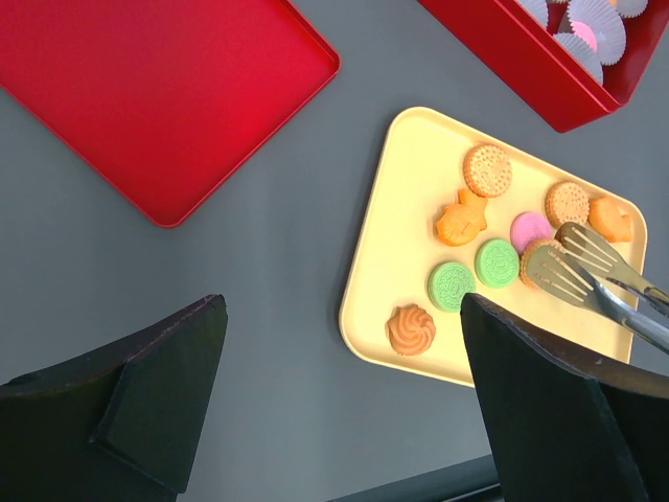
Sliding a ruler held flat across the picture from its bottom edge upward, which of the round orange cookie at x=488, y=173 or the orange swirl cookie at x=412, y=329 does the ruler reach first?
the orange swirl cookie
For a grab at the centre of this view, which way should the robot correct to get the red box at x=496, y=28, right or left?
right
